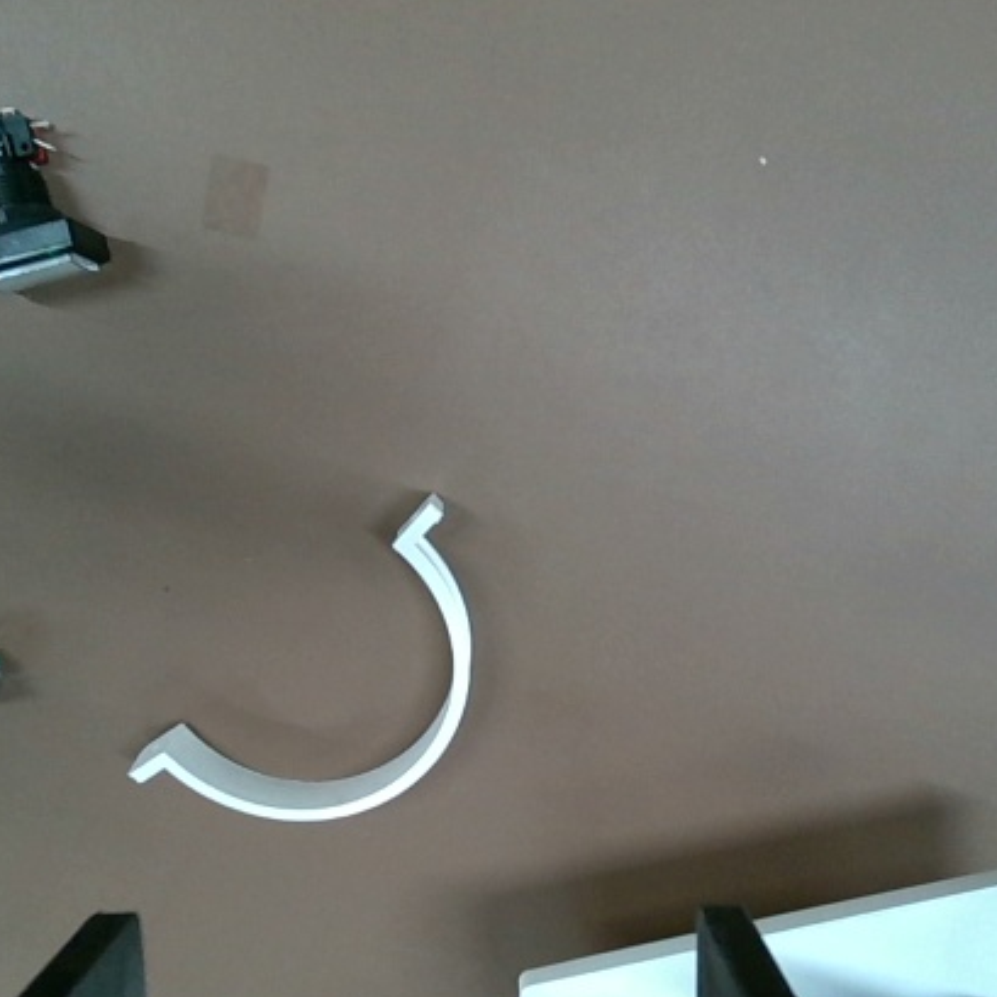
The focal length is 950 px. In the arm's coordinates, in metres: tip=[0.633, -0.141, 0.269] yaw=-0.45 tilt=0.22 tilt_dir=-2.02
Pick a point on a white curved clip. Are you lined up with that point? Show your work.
White curved clip: pixel (176, 752)
Where the gripper would land: (461, 525)
Error right in the image ≈ -0.136 m
Error up in the image ≈ -0.102 m
Image right, in the arm's axes = (cos(yaw), sin(yaw)) = (cos(-0.45), sin(-0.45)) = (0.900, -0.435)
Image up, in the arm's axes = (-sin(yaw), cos(yaw)) = (0.435, 0.900)
Move = error right × image right + error up × image up = -0.136 × (0.900, -0.435) + (-0.102) × (0.435, 0.900) = (-0.167, -0.033) m
Goal = tip + move = (0.633, -0.141) + (-0.167, -0.033) = (0.466, -0.174) m
Distance to move = √((-0.167)² + (-0.033)²) = 0.170 m
Lined up (within 0.02 m)? 0.170 ≥ 0.02, so no
